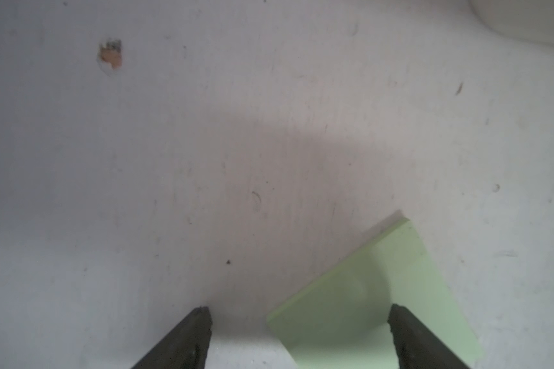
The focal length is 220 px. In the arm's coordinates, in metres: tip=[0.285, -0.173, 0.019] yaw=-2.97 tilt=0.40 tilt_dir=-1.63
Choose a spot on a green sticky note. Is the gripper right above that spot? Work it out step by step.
Green sticky note: pixel (330, 326)
Spot straight below the gripper: (286, 304)
Error right in the image ≈ 0.020 m
Error up in the image ≈ -0.011 m
Image right, in the arm's axes = (cos(yaw), sin(yaw)) = (cos(-2.97), sin(-2.97)) = (-0.985, -0.171)
Image up, in the arm's axes = (-sin(yaw), cos(yaw)) = (0.171, -0.985)
Move = error right · image right + error up · image up = 0.020 · (-0.985, -0.171) + (-0.011) · (0.171, -0.985) = (-0.022, 0.007) m
Target = tip + move = (0.285, -0.173) + (-0.022, 0.007) = (0.263, -0.166) m
Length of the move = √((-0.022)² + 0.007²) = 0.023 m
Lined up (within 0.02 m)? 0.023 ≥ 0.02, so no
